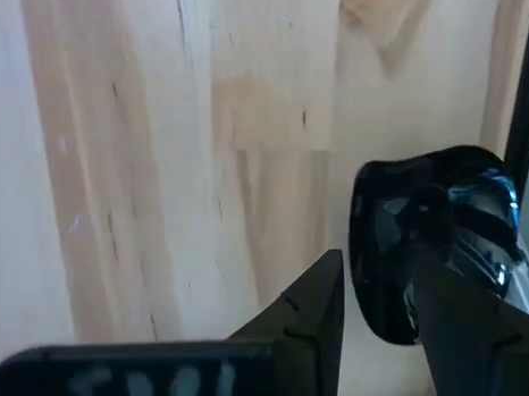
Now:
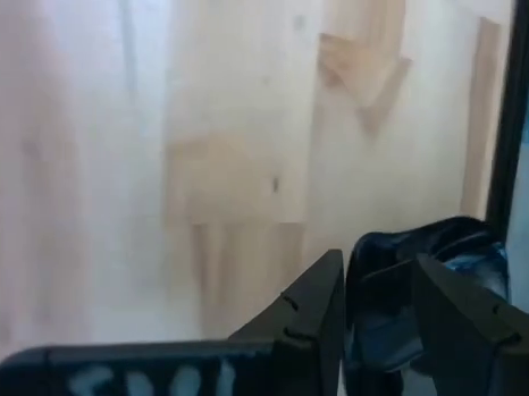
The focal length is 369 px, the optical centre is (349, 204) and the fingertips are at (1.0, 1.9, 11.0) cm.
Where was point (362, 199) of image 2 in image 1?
[382, 129]
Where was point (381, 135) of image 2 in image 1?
[401, 71]
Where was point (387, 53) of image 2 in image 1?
out of view
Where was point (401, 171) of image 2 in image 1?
[419, 105]
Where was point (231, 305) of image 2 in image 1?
[272, 220]
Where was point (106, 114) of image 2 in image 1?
[164, 58]
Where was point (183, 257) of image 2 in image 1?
[230, 176]
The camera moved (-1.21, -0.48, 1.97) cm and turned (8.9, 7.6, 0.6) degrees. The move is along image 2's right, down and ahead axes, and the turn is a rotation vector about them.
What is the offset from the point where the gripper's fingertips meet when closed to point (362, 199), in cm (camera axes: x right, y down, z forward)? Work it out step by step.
In image 1: (382, 129)
Lens distortion: small
With the camera's turn undone = (382, 129) rotated by (-8.9, -7.6, -0.6) degrees = (332, 187)
Disparity in x = 332 - 362 = -30 px
Pixels from centre = 332 - 349 = -17 px
Depth = (focal length * move right - pixels from centre * move ahead) / disparity = (369 * (-1.21) - (-17) * 1.97) / (-30) = (-446.49 - (-33.49)) / (-30) = -413 / (-30) = 13.8 cm
Right of the camera = (x - centre x) * depth / focal length = (362 - 349) * 13.8 / 369 = 0.5 cm
Down from the camera = (y - centre y) * depth / focal length = (199 - 204) * 13.8 / 369 = -0.2 cm
Offset = (right, down, depth) - fingertips = (0.5, -0.2, 13.8) - (1.0, 1.9, 11.0) = (-0.5, -2.1, 2.8) cm
Would closing now pinch that exact spot? no
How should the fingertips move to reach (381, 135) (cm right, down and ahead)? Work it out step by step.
In image 1: (401, 71)
Lens distortion: small
With the camera's turn undone = (401, 71) rotated by (-8.9, -7.6, -0.6) degrees = (349, 134)
Disparity in x = 349 - 381 = -32 px
Pixels from centre = 349 - 349 = 0 px
Depth = (focal length * move right - pixels from centre * move ahead) / disparity = (369 * (-1.21) - 0 * 1.97) / (-32) = (-446.49 - 0) / (-32) = -446.49 / (-32) = 14.0 cm
Right of the camera = (x - centre x) * depth / focal length = (381 - 349) * 14.0 / 369 = 1.2 cm
Down from the camera = (y - centre y) * depth / focal length = (135 - 204) * 14.0 / 369 = -2.6 cm
Offset = (right, down, depth) - fingertips = (1.2, -2.6, 14.0) - (1.0, 1.9, 11.0) = (0.2, -4.5, 3.0) cm
Would closing now pinch that exact spot? no
